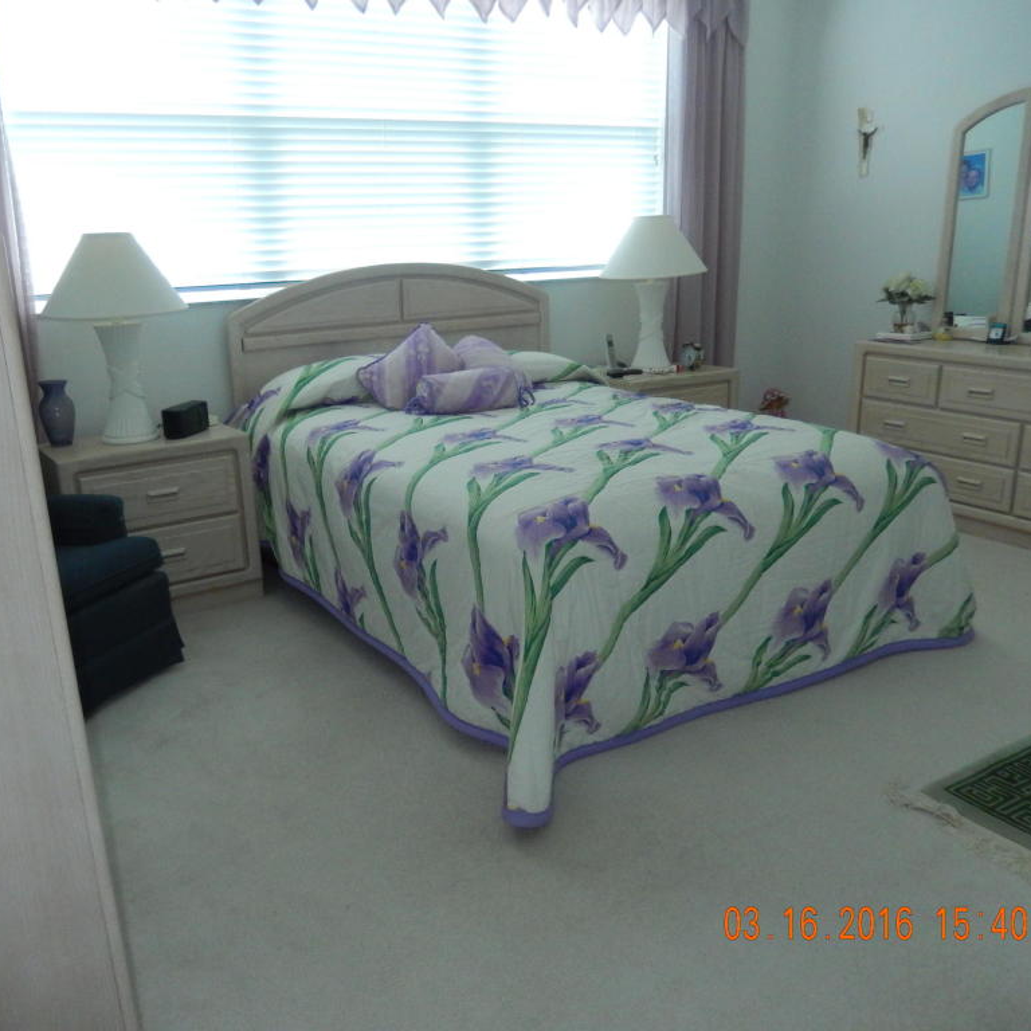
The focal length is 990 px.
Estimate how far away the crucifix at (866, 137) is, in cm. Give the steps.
Endpoints: (864, 106), (864, 176)
Real size ≈ 36.1 cm
Size in the image = 176 − 106 = 70 px
Depth = focal length × real size / size in the image = 990 × 36.1 / 70 = 510.6 cm
